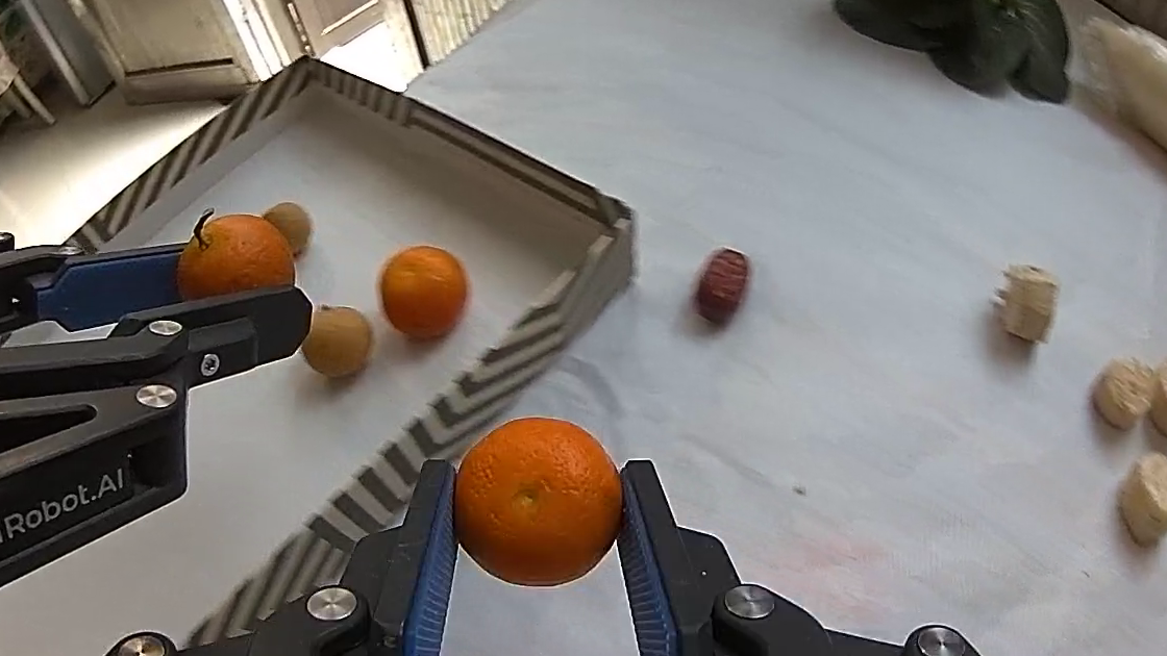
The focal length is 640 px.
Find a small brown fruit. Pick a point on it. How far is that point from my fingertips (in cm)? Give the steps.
Where the fingertips would meet: at (530, 495), depth ≈ 12.9 cm
Small brown fruit: at (338, 348), depth ≈ 22.1 cm
Ahead = object depth − fingertip depth = 22.1 − 12.9 = 9.2 cm
Right of the fingertips ≈ -6.7 cm
Down from the fingertips ≈ -2.6 cm
Straight-line distance = √(ahead² + right² + down²) = √(9.2² + (-6.7)² + (-2.6)²) = 11.7 cm
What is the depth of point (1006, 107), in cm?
27.2
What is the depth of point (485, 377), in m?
0.197
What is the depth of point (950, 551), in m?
0.164
